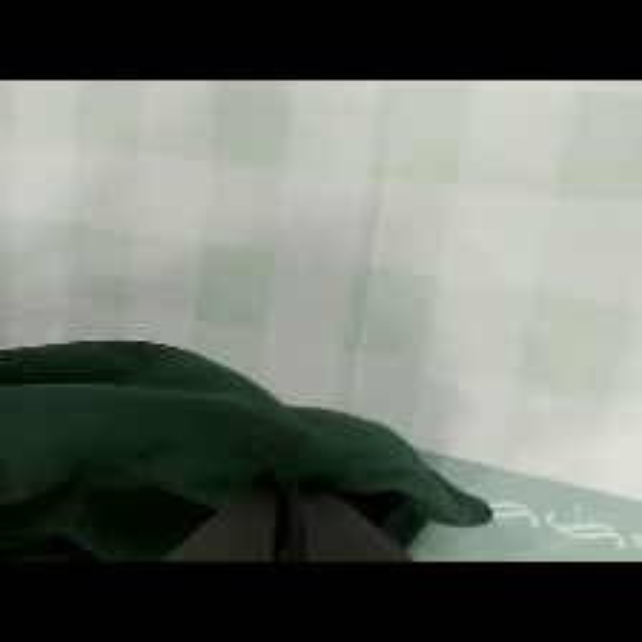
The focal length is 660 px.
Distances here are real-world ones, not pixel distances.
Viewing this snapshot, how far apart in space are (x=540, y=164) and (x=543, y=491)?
0.459 feet

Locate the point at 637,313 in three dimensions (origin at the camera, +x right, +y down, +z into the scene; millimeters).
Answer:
(144, -17, 264)

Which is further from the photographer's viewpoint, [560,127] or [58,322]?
[58,322]

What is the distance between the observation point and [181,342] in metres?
0.342

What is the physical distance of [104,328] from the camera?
359mm

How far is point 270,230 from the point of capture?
1.033 feet

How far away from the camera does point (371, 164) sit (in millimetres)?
293

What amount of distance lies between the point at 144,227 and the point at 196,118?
0.060 metres

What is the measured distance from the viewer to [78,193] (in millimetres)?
350

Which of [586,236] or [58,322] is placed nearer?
[586,236]

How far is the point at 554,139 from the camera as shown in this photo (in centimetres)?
26.5

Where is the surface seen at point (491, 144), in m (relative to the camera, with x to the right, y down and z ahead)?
(0.089, -0.088, 0.274)

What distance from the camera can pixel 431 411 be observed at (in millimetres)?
302

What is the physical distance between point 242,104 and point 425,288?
0.401 feet

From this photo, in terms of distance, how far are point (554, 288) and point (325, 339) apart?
0.103 m

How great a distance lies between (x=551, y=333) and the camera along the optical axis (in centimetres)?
27.7

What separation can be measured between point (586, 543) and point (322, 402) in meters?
0.131

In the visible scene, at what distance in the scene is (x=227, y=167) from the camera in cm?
31.7

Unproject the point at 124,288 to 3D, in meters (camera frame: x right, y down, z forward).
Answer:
(-0.082, -0.037, 0.350)

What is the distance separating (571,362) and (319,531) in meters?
0.177
